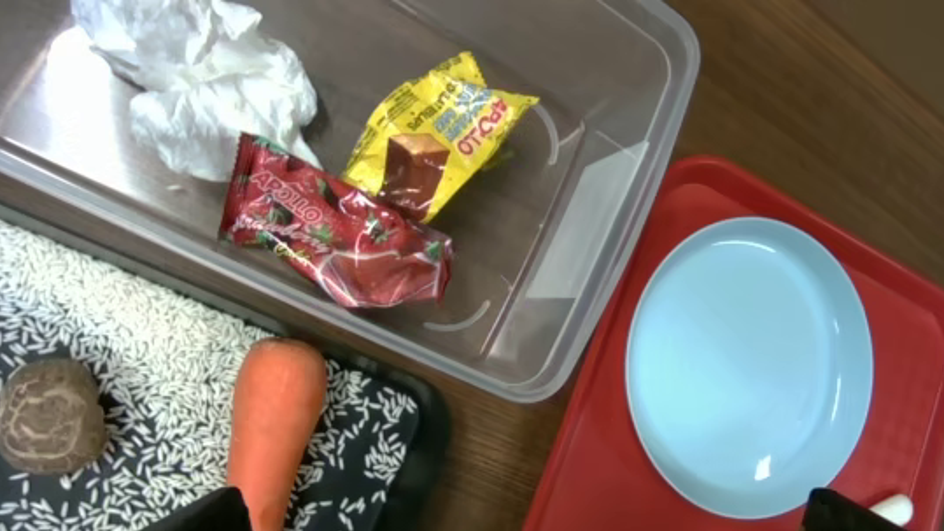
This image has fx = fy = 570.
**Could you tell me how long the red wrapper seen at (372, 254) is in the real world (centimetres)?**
10.4 centimetres.

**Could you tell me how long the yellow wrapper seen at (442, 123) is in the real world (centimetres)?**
8.2 centimetres.

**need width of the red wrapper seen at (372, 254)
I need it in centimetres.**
4.7 centimetres.

